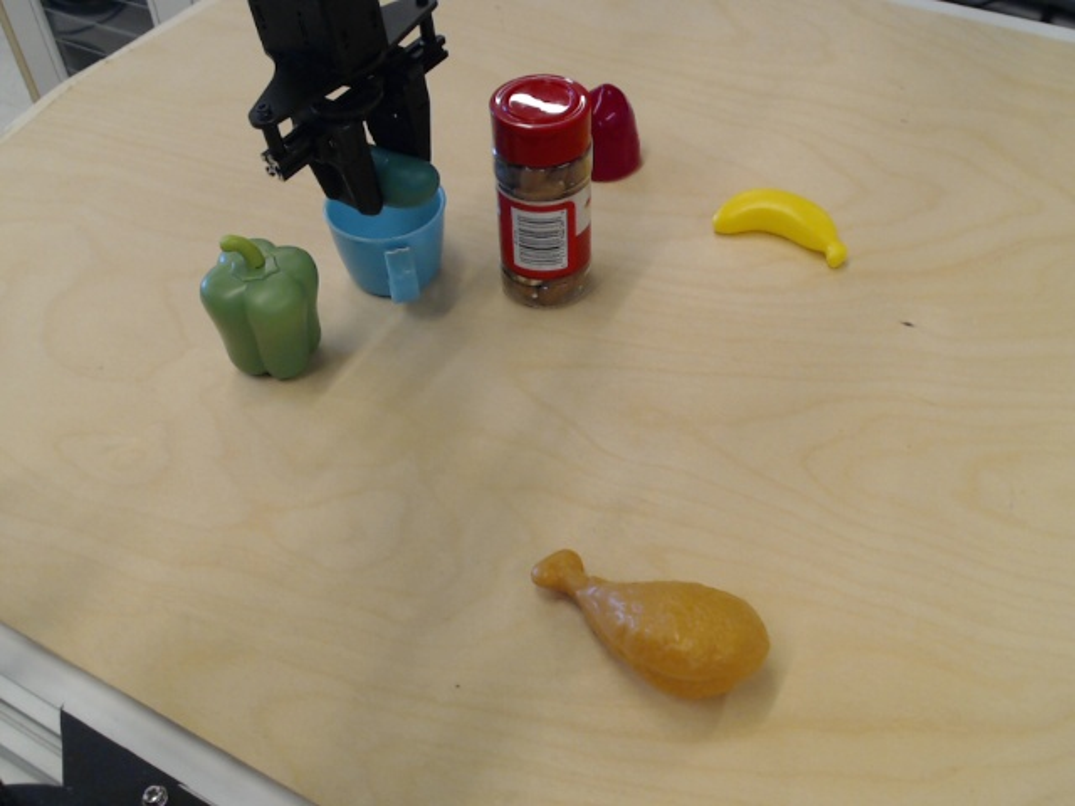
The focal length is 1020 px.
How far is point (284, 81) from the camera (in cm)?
39.8
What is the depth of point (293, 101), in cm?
38.9
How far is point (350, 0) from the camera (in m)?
0.381
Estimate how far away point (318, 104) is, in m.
0.405
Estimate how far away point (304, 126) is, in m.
0.408
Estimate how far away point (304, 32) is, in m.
0.390
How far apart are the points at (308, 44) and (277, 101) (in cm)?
2.6
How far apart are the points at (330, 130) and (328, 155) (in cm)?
1.4
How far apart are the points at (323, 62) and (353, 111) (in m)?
0.026
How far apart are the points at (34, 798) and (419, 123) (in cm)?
29.8
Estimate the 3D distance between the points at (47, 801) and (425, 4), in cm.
32.5
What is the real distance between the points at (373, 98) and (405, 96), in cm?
1.3
